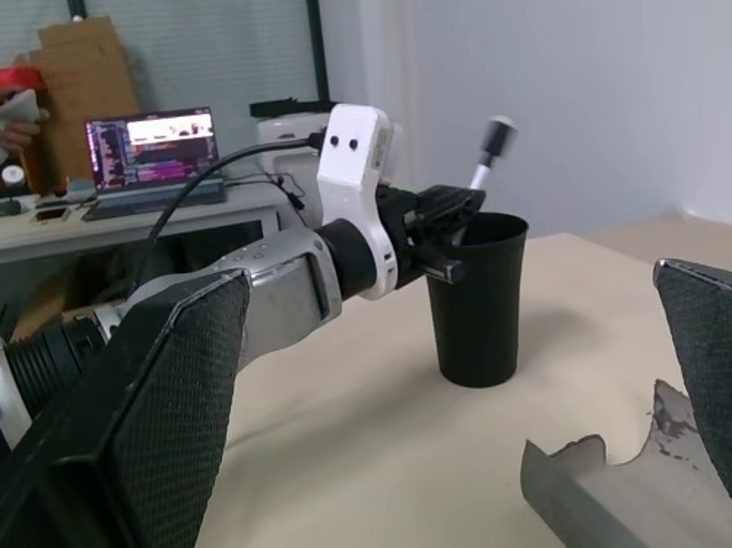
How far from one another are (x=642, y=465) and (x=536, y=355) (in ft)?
0.48

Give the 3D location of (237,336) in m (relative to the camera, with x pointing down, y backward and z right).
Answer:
(0.010, -0.096, -0.021)

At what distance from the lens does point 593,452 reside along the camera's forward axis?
0.32 m

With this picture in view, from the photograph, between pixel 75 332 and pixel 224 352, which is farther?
pixel 75 332

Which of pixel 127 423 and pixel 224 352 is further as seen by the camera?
pixel 224 352

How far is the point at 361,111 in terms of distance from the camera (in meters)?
0.34

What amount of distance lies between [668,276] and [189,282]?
7.9 cm

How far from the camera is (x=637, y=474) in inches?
12.29

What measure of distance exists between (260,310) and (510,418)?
185mm

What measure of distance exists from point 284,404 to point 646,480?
0.814 ft

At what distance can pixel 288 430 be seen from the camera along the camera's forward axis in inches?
15.67

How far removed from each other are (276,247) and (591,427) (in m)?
0.23

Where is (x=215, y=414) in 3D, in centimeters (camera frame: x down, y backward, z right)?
(2.0, -8.4, -2.1)

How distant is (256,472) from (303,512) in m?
0.05

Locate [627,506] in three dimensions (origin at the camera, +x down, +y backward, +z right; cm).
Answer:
(12.0, -29.2, 13.5)

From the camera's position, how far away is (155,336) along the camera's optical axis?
0.07 m

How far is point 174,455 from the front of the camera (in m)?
0.07

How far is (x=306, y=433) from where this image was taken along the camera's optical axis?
39.4 centimetres

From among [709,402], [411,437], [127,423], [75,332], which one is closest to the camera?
[127,423]

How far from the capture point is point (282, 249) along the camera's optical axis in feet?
1.07

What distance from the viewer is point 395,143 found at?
34.8 centimetres

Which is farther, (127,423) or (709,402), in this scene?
(709,402)

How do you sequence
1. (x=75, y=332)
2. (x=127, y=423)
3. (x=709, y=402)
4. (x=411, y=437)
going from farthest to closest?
(x=411, y=437), (x=75, y=332), (x=709, y=402), (x=127, y=423)
